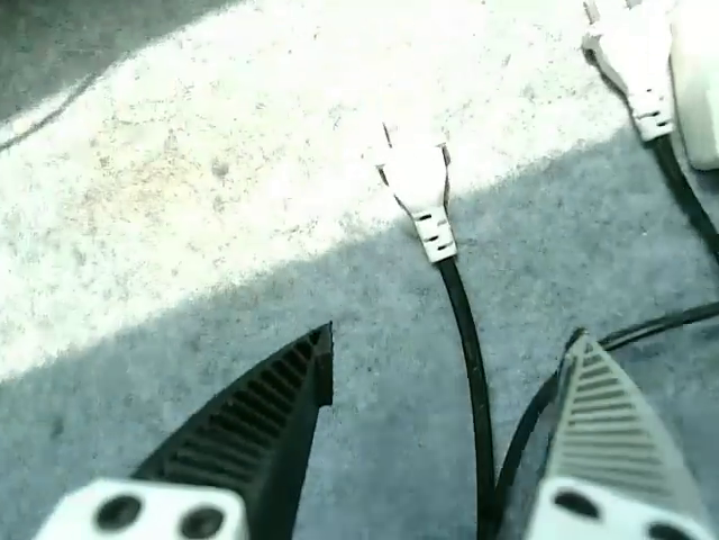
Prompt: Would pixel (62, 407) be more than 30 cm from the camera in this shot? Return a boolean.
Response: False

Prompt: Quick check: how far is the white two-prong plug at pixel (417, 180) from pixel (62, 407) (cm)? Digits only.
Response: 15.4

Prompt: Work out how far pixel (584, 239) is from the camera's viewpoint. Give it in cm. Digits only.
Response: 16.2

Prompt: depth of the white two-prong plug at pixel (417, 180)
Give it in cm. Digits only.
Response: 17.2

